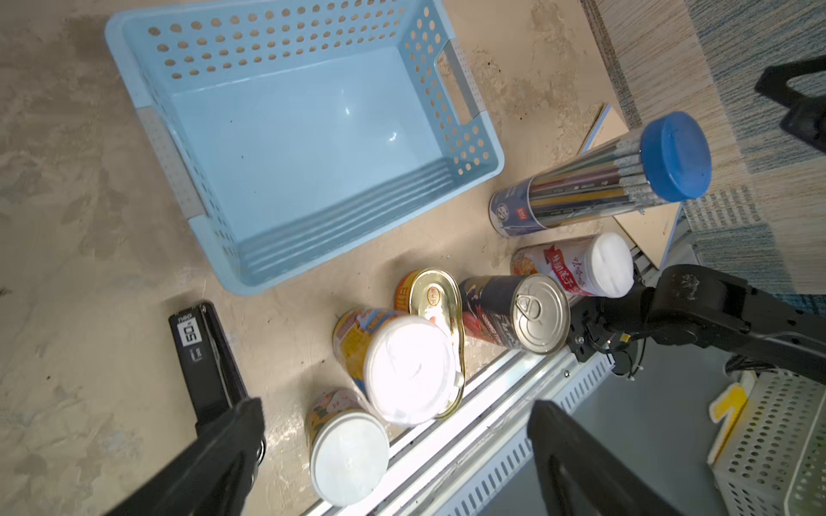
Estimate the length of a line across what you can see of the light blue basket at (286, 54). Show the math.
Physical span: about 29.0 cm
Opposite edges: (160, 164), (457, 40)
Span in pixels = sqrt((457 - 160)^2 + (164 - 40)^2) = 322 px
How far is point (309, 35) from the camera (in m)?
0.29
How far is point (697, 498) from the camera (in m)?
0.49
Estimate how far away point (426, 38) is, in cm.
32.1
